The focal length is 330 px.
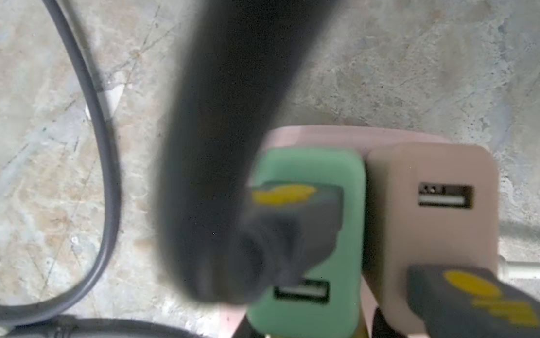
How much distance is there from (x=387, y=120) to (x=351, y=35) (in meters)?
0.040

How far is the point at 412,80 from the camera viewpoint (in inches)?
5.56

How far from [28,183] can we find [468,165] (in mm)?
185

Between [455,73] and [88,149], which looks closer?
[455,73]

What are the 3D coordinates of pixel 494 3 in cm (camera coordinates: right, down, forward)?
(10.4, -7.2, 13.4)

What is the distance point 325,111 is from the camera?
148 mm

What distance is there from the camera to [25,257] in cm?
17.1

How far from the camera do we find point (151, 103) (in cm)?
15.9

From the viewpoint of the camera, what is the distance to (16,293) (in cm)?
17.2

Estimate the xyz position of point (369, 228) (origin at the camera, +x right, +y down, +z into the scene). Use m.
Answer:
(0.026, 0.014, 0.083)

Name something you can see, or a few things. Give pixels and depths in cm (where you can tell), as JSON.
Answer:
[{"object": "green block", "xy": [309, 320], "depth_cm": 7.5}, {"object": "tan block", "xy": [433, 235], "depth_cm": 7.1}, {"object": "pink power strip", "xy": [324, 135]}]

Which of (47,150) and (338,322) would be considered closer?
(338,322)

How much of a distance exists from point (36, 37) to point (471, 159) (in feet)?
0.625

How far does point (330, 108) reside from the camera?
0.147 meters

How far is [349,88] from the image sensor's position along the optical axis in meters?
0.145

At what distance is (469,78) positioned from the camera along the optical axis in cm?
13.7

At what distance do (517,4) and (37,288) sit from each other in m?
0.253

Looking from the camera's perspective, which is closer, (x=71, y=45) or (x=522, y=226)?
(x=522, y=226)
